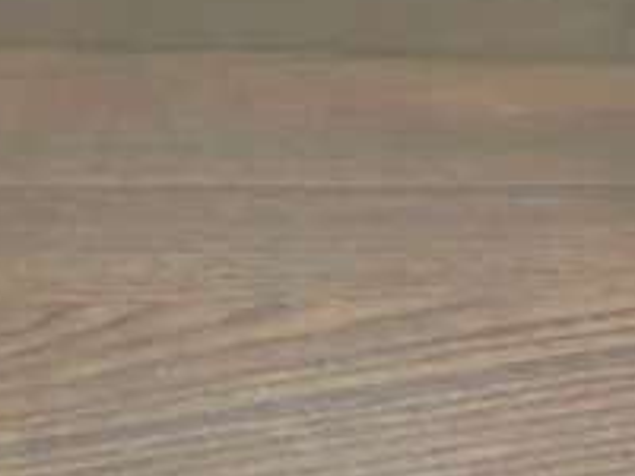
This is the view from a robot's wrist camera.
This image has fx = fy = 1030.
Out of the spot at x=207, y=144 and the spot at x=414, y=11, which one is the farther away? The spot at x=414, y=11 is deeper.
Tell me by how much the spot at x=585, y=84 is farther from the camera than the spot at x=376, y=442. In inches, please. The spot at x=585, y=84 is farther by 11.2 inches.
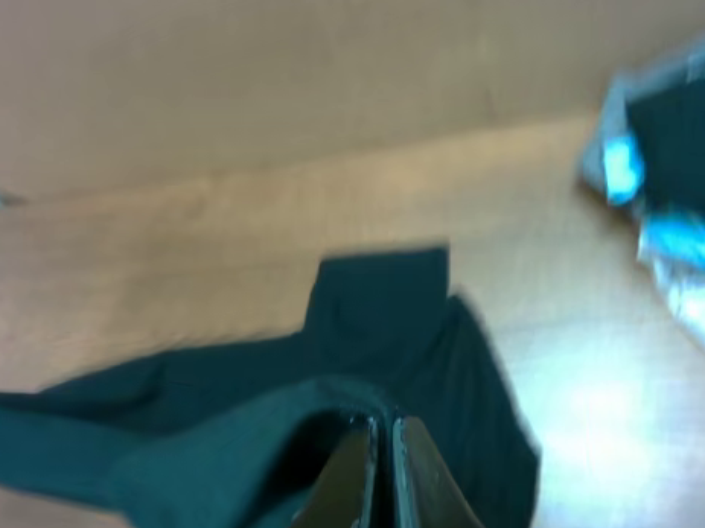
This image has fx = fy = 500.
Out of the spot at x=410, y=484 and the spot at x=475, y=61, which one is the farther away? The spot at x=475, y=61 is deeper.
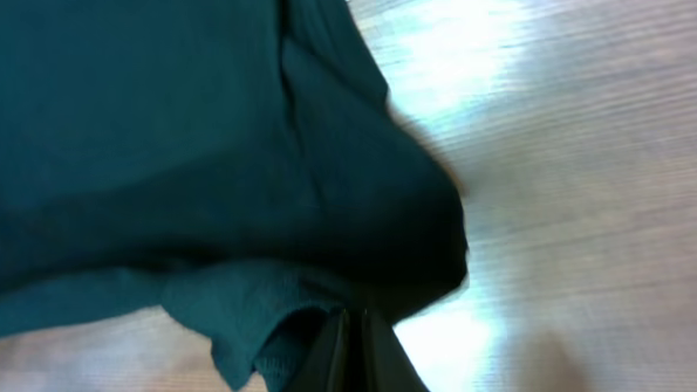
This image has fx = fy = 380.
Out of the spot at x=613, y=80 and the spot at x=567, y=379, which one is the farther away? The spot at x=567, y=379 is deeper.
